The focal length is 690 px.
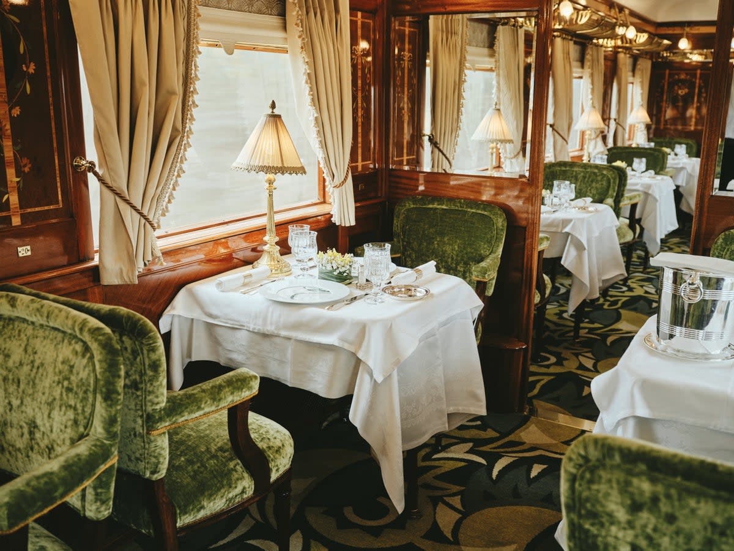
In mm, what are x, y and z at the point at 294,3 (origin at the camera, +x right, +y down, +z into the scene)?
(-316, -1184, 3029)

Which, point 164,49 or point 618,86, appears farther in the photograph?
point 618,86

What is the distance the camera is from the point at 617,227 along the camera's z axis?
16.1 feet

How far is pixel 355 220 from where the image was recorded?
143 inches

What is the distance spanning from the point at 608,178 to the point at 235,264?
3.12 metres

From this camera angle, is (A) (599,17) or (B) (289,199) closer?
(B) (289,199)

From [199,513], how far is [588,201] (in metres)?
3.51

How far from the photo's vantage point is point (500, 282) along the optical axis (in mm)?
3406

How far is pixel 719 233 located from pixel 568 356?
1.18 m

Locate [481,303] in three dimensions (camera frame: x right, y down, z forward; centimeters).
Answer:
(46, 11, 277)

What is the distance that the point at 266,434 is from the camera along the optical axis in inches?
80.1

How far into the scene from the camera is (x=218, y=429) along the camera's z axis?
2014mm

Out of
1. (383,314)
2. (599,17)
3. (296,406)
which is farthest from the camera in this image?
(599,17)

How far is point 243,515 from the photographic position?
2402 millimetres

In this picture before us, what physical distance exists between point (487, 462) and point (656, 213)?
3.86 m

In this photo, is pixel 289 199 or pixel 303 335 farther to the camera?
pixel 289 199

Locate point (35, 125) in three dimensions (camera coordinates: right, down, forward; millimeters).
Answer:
(-1040, -471, 2176)

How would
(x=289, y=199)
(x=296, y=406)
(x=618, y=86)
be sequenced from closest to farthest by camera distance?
(x=296, y=406) < (x=289, y=199) < (x=618, y=86)

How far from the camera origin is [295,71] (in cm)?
313

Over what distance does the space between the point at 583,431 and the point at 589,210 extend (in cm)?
177

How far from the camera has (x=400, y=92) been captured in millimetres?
3742

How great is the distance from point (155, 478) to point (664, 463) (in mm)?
1187

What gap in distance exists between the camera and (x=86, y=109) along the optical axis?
2.52m
